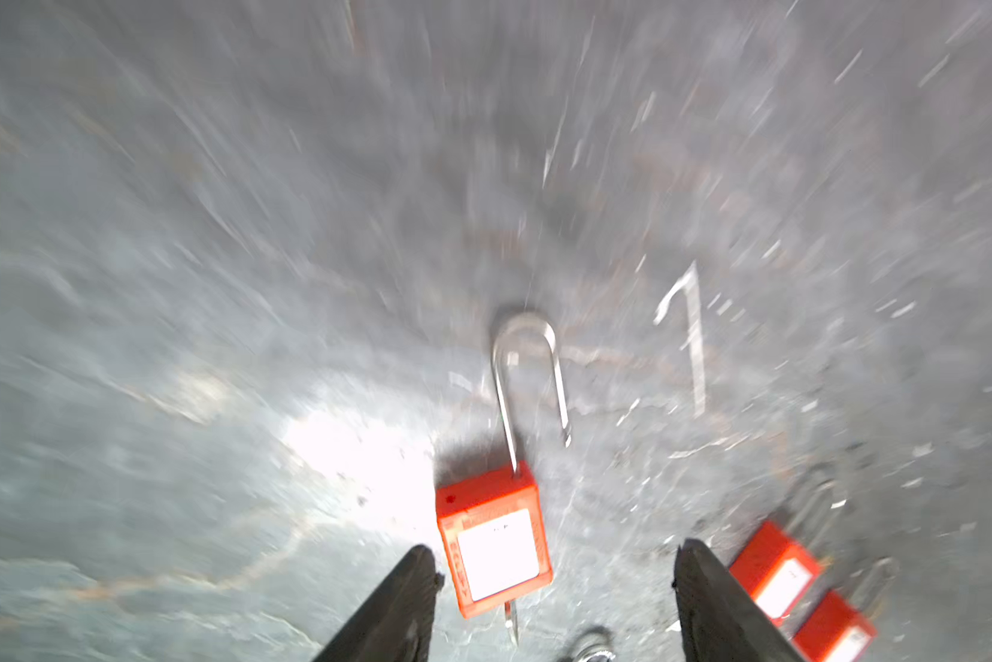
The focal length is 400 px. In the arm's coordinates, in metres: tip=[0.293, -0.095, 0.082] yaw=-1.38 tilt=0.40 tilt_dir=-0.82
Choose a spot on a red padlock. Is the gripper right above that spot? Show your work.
Red padlock: at (496, 547)
Going straight down, the gripper lands at: (487, 425)
Offset right in the picture ≈ -0.002 m
Offset up in the picture ≈ -0.039 m
Picture right, in the arm's axes = (cos(yaw), sin(yaw)) = (cos(-1.38), sin(-1.38)) = (0.190, -0.982)
Picture up, in the arm's axes = (-sin(yaw), cos(yaw)) = (0.982, 0.190)
Move = offset right · picture right + offset up · picture up = -0.002 · (0.190, -0.982) + (-0.039) · (0.982, 0.190) = (-0.039, -0.005) m
Goal = tip + move = (0.293, -0.095) + (-0.039, -0.005) = (0.254, -0.100) m
Distance to move = √((-0.039)² + (-0.005)²) = 0.039 m
Lined up (within 0.02 m)? 0.039 ≥ 0.02, so no
